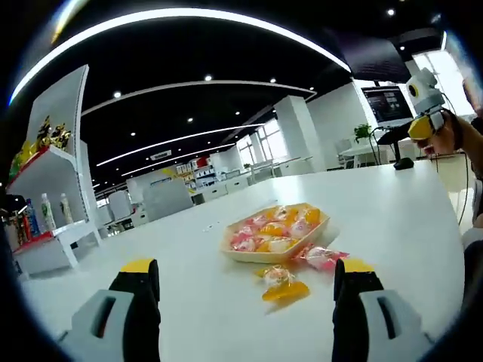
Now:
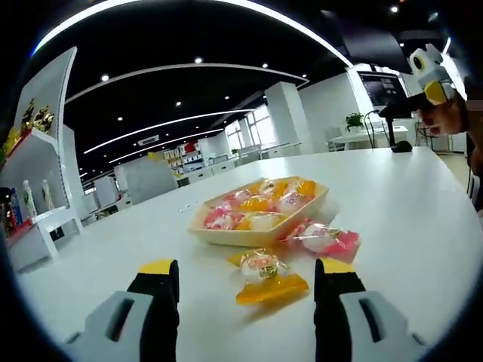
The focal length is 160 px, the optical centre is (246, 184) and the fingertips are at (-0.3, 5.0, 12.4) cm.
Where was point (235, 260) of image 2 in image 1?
[260, 273]
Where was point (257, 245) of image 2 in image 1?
[275, 262]
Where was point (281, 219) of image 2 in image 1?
[292, 243]
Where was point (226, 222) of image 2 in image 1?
[250, 244]
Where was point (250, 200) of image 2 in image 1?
[268, 227]
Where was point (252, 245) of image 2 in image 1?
[271, 262]
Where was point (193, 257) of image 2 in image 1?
[224, 271]
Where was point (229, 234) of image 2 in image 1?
[253, 255]
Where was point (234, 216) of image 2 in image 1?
[255, 239]
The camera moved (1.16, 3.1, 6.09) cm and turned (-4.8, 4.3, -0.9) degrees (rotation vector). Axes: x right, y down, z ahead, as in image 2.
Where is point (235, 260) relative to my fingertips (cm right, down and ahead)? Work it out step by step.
Same point in image 1: (260, 273)
Lens distortion: too large to triangulate
Estimated depth ≈ 13.4 cm
Right of the camera ≈ -1.0 cm
Down from the camera ≈ 7.0 cm
Offset = (right, down, depth) − fingertips = (-1.0, 7.0, 13.4) − (-0.3, 5.0, 12.4) = (-0.7, 2.0, 1.0) cm
Between the fingers? no
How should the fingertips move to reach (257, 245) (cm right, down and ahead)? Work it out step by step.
Same point in image 1: (275, 262)
Lens distortion: small
Without the rotation = (275, 262) rotated by (4.8, -4.3, 0.9) degrees = (261, 246)
Parallax in x = 261 − 257 = 4 px, too small to triangulate
Estimated depth ≈ 15.9 cm
Right of the camera ≈ 1.2 cm
Down from the camera ≈ 6.4 cm
Offset = (right, down, depth) − fingertips = (1.2, 6.4, 15.9) − (-0.3, 5.0, 12.4) = (1.5, 1.4, 3.5) cm
Between the fingers? no
